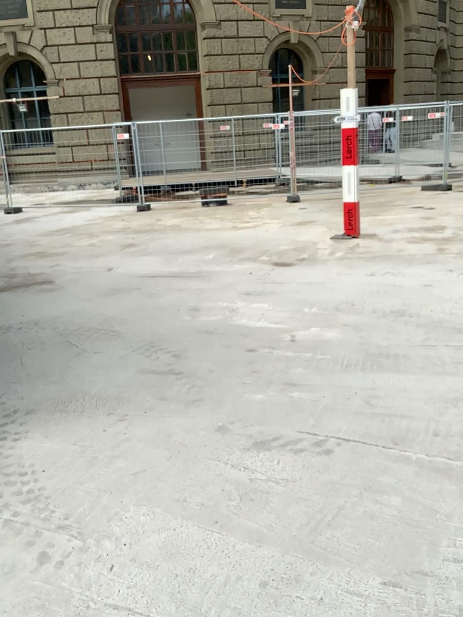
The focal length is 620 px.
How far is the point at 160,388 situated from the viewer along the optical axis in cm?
376

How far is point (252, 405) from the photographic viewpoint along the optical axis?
11.3 feet

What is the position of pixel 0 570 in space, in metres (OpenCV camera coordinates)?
(-0.82, 0.93, 2.22)

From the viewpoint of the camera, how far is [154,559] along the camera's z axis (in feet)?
7.30

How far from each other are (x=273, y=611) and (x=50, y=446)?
154cm

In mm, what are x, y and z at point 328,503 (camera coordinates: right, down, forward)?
(387, 780, 2484)

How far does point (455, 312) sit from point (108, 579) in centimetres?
369

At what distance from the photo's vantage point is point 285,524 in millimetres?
2376

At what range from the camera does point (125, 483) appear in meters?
2.71

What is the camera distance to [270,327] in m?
4.84

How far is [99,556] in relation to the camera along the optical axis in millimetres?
2256

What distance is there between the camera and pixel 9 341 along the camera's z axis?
4.76 meters

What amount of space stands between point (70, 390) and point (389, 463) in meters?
1.97

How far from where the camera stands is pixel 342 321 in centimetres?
490

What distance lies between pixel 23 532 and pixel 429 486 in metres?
1.63

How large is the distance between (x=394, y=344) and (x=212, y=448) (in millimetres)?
1856

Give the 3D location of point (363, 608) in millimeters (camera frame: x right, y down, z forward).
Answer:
(410, 934, 1942)
